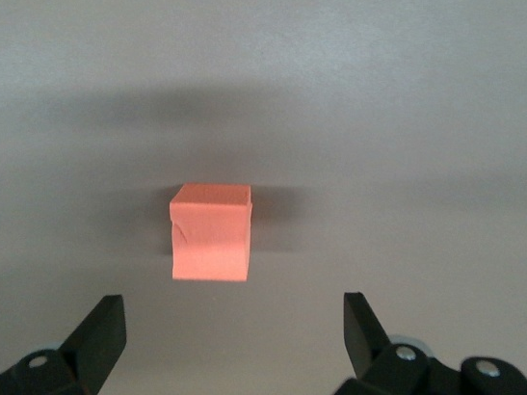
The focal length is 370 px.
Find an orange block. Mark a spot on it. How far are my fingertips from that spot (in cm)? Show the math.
Where the fingertips would meet: at (235, 301), depth ~ 16.4 cm
Orange block: at (211, 214), depth ~ 29.3 cm
Forward = object depth - fingertip depth = 29.3 - 16.4 = 12.9 cm
Right of the fingertips ~ -2.7 cm
Down from the fingertips ~ -2.1 cm
Total distance = sqrt(forward**2 + right**2 + down**2) = sqrt(12.9**2 + (-2.7)**2 + (-2.1)**2) = 13.3 cm
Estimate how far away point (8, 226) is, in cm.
35.7
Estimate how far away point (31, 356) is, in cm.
10.3
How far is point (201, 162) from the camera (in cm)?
33.6
